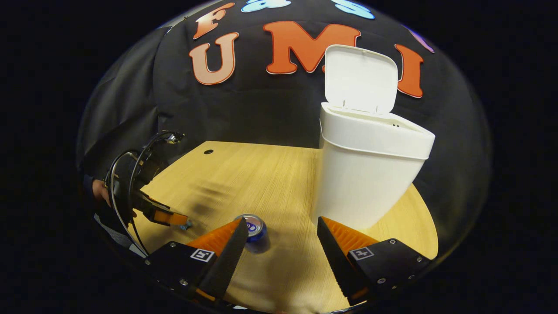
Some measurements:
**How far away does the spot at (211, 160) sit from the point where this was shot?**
58.1 centimeters

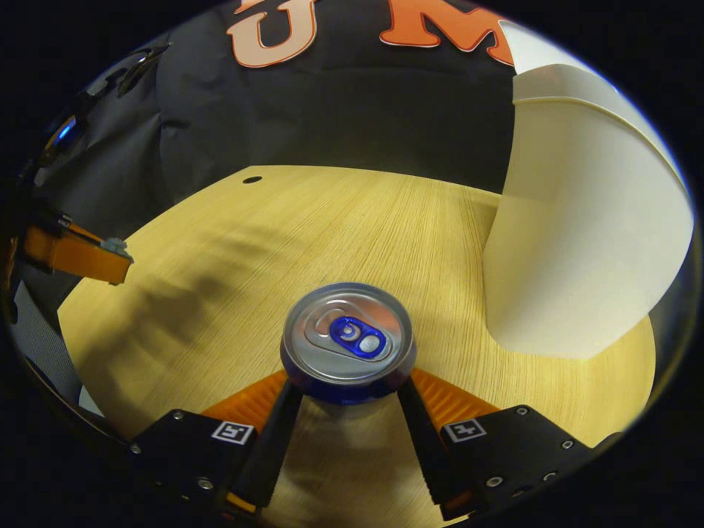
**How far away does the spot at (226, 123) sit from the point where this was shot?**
50.2 centimeters

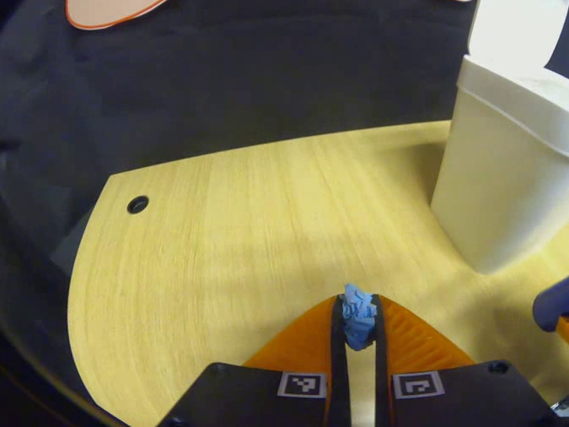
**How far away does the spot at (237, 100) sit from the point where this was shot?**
46.5 centimeters

